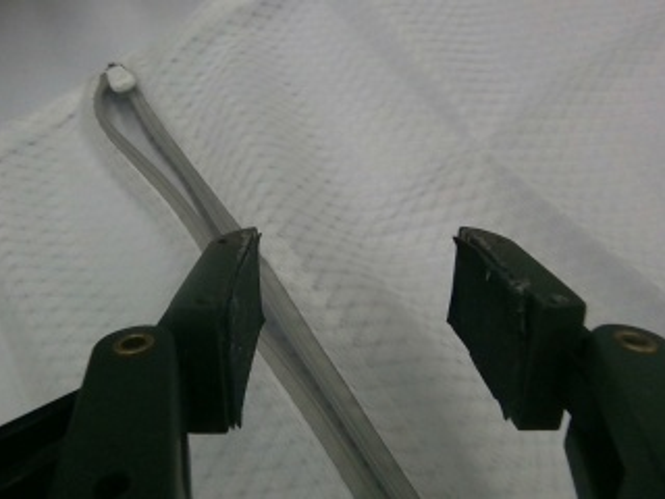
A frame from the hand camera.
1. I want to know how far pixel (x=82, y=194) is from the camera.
The camera is 7.3 in from pixel (x=82, y=194).
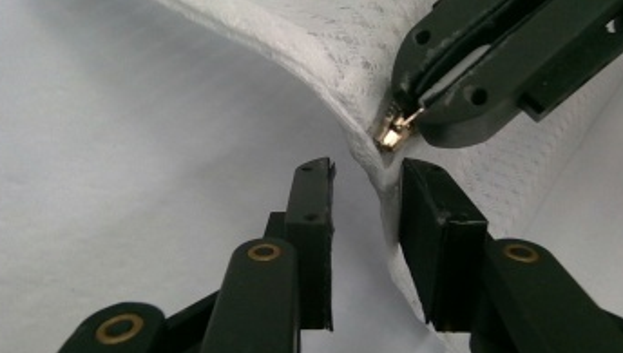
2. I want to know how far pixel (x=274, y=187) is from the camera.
The camera is 5.0 in from pixel (x=274, y=187).
